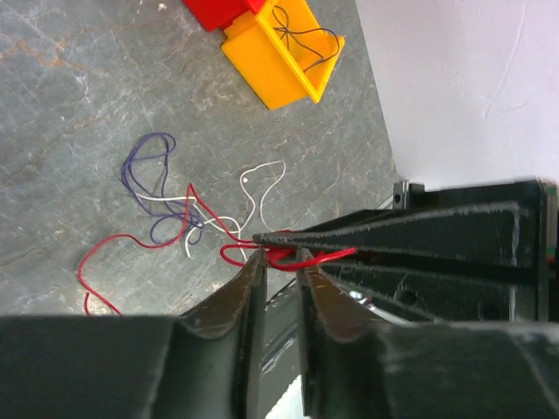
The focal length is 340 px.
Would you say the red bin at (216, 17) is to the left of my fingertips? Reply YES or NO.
YES
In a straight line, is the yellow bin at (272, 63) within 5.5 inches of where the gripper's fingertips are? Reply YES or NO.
NO
